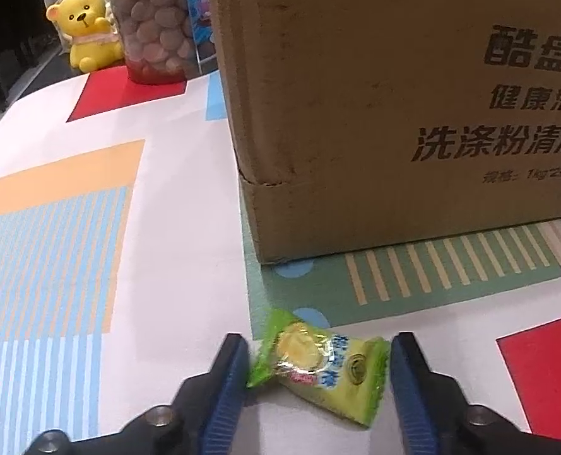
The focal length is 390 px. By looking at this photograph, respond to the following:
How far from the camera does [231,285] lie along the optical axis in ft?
0.478

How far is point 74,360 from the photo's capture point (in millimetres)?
128

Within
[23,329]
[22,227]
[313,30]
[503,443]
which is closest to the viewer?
[503,443]

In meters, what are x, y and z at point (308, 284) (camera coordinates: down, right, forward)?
(0.021, 0.010, 0.143)

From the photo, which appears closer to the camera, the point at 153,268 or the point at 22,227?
the point at 153,268

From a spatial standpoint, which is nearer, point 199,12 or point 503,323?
point 503,323

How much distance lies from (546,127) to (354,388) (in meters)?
0.107

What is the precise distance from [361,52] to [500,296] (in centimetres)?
10.5

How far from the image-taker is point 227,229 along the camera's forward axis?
165 mm

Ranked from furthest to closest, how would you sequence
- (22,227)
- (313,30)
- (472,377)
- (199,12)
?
1. (199,12)
2. (22,227)
3. (472,377)
4. (313,30)

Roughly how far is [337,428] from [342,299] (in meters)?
0.047

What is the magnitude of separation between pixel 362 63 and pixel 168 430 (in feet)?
0.308

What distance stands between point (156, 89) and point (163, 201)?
128mm

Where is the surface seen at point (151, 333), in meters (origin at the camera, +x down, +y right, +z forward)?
(0.039, -0.048, 0.135)

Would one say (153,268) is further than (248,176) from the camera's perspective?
Yes

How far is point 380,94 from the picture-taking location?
95mm

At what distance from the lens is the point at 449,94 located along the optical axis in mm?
96

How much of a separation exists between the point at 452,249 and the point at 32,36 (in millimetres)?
2190

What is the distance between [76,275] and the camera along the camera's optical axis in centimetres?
15.6

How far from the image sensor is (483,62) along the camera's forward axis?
8.8 centimetres

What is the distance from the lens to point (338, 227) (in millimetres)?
133

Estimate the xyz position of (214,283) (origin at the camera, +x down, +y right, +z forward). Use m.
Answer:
(0.021, -0.025, 0.147)

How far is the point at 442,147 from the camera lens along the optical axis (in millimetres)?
110
